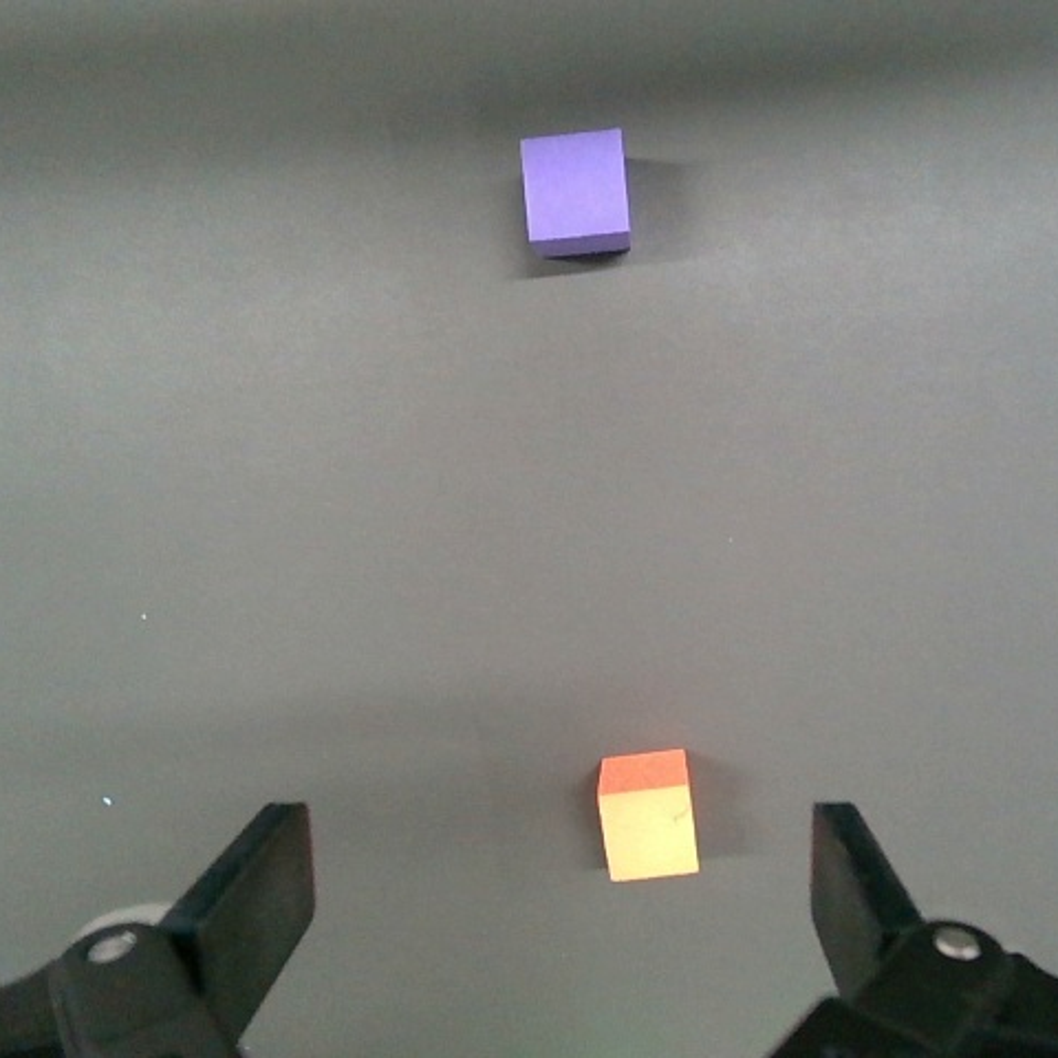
I'm about to grab the orange block at pixel (646,799). How wide is it?
=> 2.3 in
